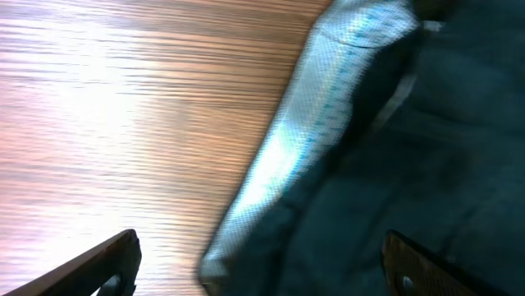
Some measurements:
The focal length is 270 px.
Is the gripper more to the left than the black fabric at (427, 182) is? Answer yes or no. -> Yes.
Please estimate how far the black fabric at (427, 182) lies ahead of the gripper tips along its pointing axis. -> Still 7.0 cm.
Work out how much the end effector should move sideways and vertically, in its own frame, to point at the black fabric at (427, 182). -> Go 10.4 cm to the right and 2.0 cm down.
